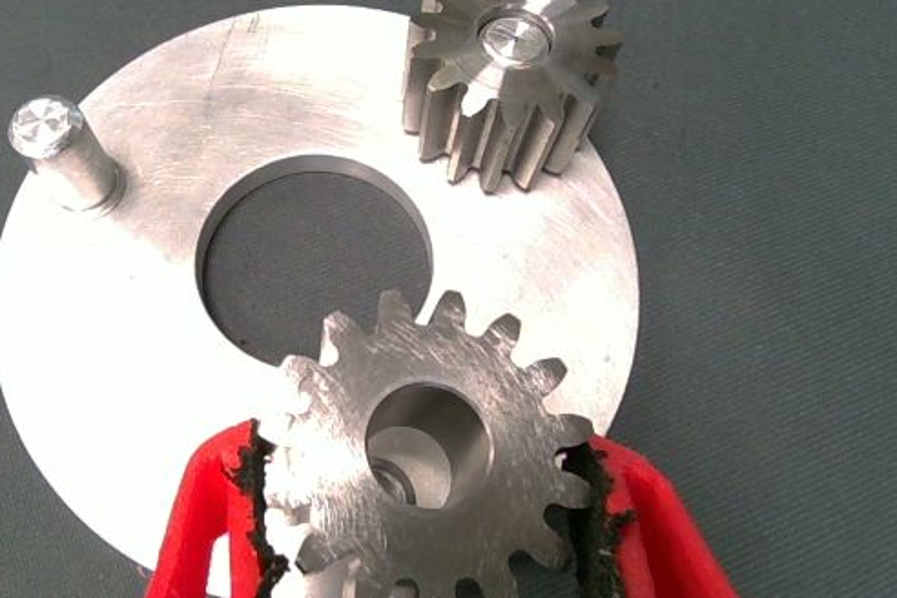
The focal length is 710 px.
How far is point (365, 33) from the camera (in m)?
0.162
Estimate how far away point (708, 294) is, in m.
0.151
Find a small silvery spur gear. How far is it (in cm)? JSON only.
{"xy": [392, 411], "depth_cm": 9.1}
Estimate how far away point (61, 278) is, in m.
0.143
